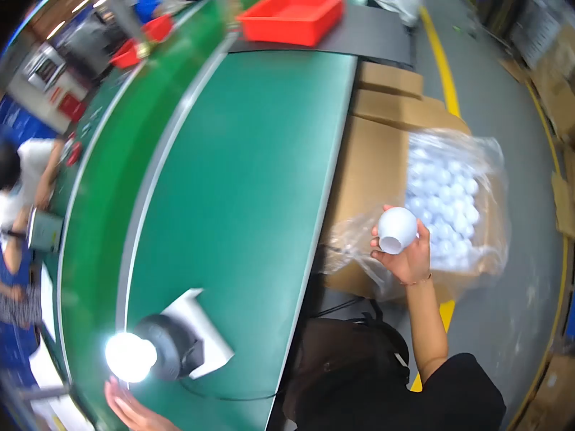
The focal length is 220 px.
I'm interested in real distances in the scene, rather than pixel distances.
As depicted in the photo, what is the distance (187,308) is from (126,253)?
0.215 meters

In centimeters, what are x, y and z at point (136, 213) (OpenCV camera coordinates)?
(-32.7, -0.4, 39.5)

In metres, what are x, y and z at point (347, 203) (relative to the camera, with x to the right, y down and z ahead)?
(0.176, -0.036, 0.639)

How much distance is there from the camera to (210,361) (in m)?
0.273

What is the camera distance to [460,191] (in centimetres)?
64.2

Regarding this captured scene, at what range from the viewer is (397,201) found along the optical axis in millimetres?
630

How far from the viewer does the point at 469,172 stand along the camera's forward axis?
62.9cm

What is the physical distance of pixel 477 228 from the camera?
583 mm

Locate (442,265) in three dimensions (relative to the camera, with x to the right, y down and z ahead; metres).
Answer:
(0.500, 0.164, 0.579)

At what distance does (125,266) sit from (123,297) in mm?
70

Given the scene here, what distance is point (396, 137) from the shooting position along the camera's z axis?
0.687 meters

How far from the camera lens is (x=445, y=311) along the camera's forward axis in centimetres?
78.8

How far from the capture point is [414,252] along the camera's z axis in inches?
11.89

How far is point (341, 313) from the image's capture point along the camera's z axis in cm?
83.3

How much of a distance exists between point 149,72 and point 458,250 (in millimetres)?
1336
